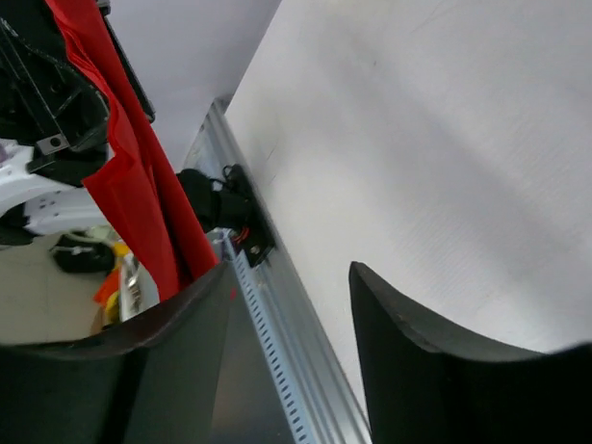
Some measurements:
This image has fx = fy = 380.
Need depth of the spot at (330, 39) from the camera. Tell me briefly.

53.9 cm or so.

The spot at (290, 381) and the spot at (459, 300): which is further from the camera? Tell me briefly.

I think the spot at (290, 381).

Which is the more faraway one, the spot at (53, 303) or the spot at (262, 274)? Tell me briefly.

Farther: the spot at (53, 303)

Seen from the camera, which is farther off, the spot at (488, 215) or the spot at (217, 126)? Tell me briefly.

The spot at (217, 126) is the farther one.

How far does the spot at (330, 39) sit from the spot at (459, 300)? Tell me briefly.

approx 39.8 cm

